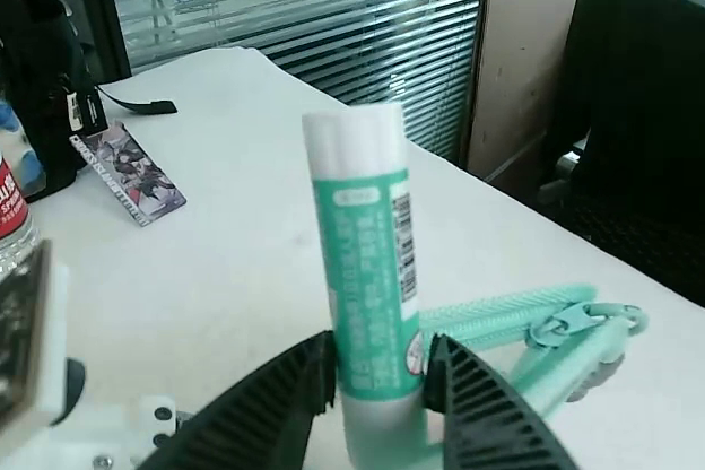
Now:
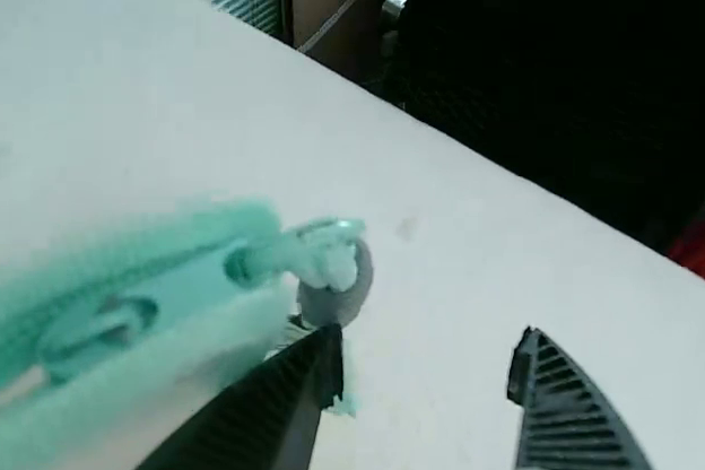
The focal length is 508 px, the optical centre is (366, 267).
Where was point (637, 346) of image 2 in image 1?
out of view
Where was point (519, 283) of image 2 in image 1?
out of view
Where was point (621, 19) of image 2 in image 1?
out of view
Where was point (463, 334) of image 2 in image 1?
[663, 390]
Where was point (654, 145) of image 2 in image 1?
out of view
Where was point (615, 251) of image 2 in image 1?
out of view
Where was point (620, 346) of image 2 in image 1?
out of view
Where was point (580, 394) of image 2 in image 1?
on the gripper
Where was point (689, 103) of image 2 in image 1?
out of view
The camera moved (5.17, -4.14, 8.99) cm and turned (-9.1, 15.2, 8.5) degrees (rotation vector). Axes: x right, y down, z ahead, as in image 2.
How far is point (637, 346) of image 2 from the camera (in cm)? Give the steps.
Same point in image 1: out of view, so can't triangulate
Depth ≈ 34.4 cm
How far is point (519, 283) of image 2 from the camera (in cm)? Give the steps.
Same point in image 1: out of view, so can't triangulate
Depth ≈ 35.3 cm
